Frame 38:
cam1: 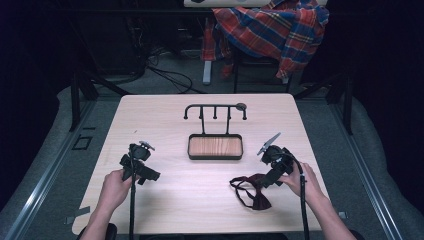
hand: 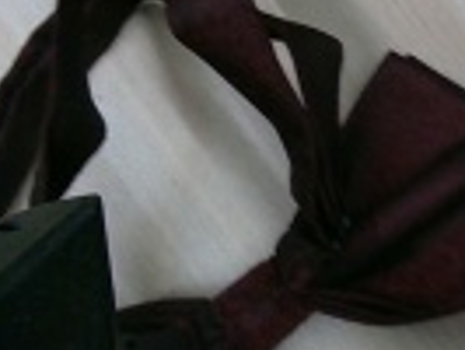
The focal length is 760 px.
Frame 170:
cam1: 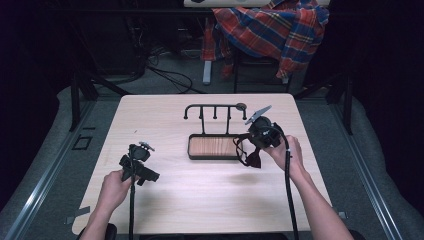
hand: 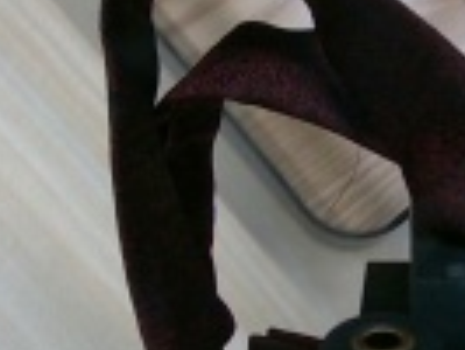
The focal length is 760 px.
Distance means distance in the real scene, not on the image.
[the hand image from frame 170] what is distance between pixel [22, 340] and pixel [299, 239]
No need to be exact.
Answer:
Just about 8 centimetres.
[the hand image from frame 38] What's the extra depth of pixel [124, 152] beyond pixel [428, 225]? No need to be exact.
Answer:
Looks like 3 centimetres.
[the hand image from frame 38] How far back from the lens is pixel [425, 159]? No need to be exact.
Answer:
About 15 centimetres from the camera.
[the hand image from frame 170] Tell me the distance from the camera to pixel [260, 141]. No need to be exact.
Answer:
23 centimetres, roughly.
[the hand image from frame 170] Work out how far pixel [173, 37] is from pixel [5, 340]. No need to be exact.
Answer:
Straight line: 10 centimetres.
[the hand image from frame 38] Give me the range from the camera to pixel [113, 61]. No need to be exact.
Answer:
Depth: 18 centimetres.
